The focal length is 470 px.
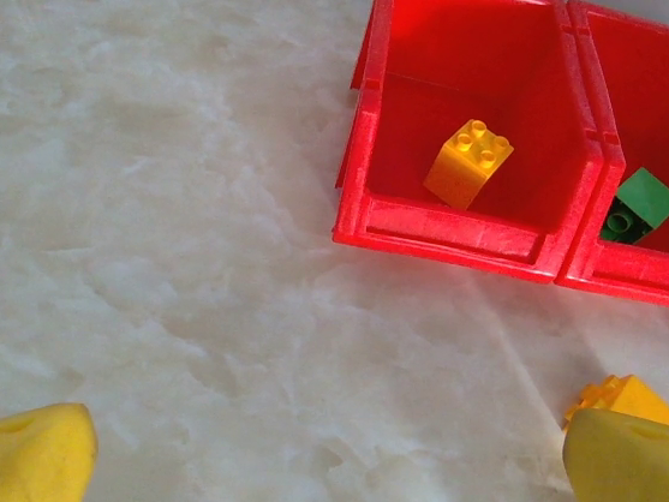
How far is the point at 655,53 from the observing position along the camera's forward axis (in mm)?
314

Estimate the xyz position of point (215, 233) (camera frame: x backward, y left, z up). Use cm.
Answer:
(-25.9, 6.5, 0.9)

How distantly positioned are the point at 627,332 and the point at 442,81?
209 mm

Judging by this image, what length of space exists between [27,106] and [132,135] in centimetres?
6.6

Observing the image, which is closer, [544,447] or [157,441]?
[157,441]

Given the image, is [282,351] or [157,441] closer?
[157,441]

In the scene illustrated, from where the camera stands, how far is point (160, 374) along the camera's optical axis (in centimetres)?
21.6

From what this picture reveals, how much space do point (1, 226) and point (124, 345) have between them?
0.094 meters

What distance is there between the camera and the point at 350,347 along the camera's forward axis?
0.787 ft

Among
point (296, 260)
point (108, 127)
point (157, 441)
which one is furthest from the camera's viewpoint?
point (108, 127)

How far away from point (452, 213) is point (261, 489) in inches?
6.17

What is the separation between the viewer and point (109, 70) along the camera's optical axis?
306 mm

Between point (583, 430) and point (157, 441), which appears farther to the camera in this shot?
point (157, 441)

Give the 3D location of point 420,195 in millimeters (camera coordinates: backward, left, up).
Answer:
(-296, -54, 35)

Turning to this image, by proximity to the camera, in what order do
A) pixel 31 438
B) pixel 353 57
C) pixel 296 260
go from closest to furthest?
pixel 31 438 → pixel 296 260 → pixel 353 57

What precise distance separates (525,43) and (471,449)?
9.97 inches

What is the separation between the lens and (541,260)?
0.244 metres

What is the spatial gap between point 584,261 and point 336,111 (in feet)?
0.595

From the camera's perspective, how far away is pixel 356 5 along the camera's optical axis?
0.393 meters

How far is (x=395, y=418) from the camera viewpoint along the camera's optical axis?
0.226m

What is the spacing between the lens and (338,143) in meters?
0.310

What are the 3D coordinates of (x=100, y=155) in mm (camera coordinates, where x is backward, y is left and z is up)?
(-271, 136, 55)

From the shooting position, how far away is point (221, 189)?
0.274 meters
